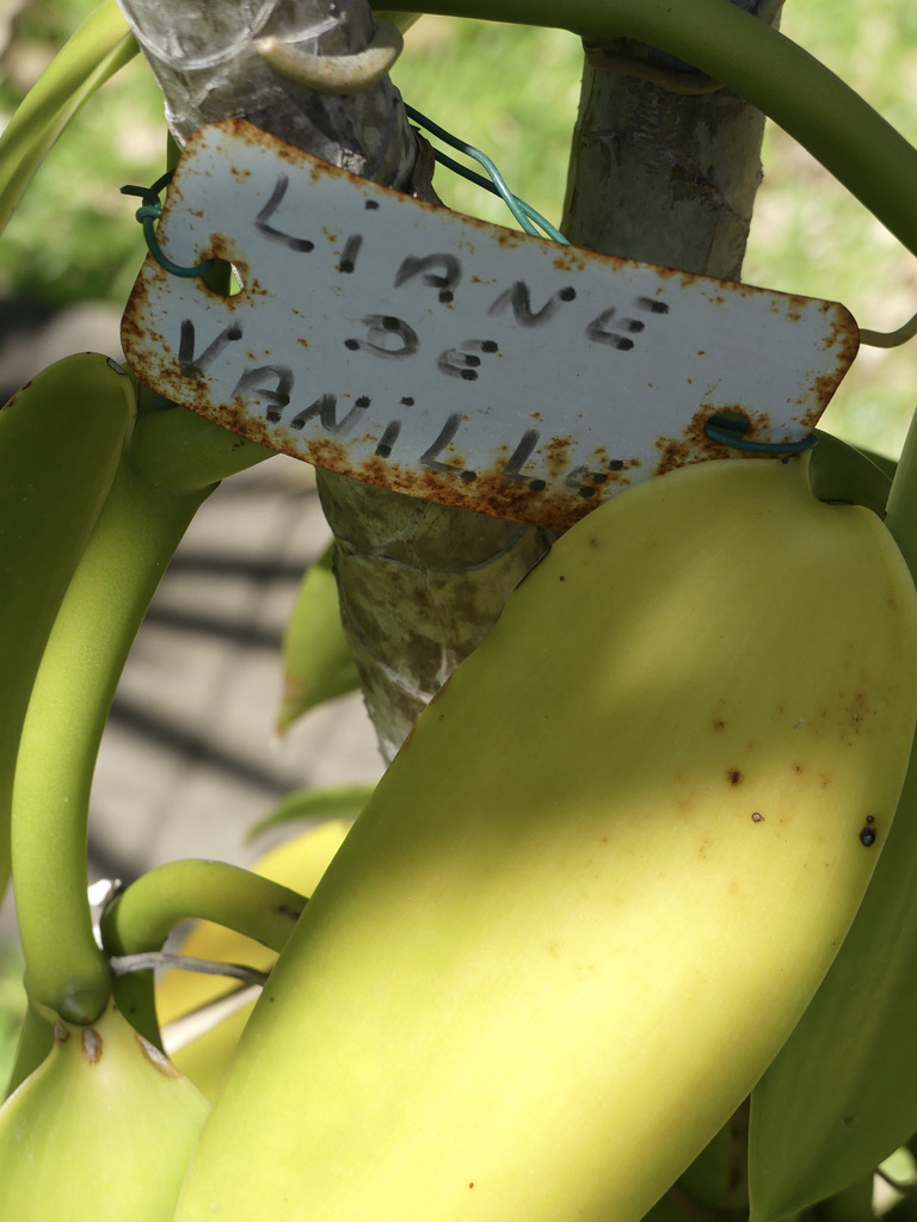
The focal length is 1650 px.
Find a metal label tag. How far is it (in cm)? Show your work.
Position in the image: (453, 340)
Endpoints: (141, 278), (819, 413)
Span in pixels = sqrt((819 - 141)**2 + (413 - 278)**2) = 691 px
Actual span ~ 9.0 cm
Depth = focal length * actual span / span in pixels = 1650 * 9.0 / 691 = 21.5 cm
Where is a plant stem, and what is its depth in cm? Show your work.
Position in the image: (91, 687)
Endpoints: (32, 1000), (168, 408)
Span in pixels = sqrt((168 - 32)**2 + (1000 - 408)**2) = 607 px
Actual span ~ 8.5 cm
Depth = focal length * actual span / span in pixels = 1650 * 8.5 / 607 = 23.1 cm
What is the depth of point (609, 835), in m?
0.21
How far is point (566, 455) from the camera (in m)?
0.22
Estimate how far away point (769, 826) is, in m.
0.21
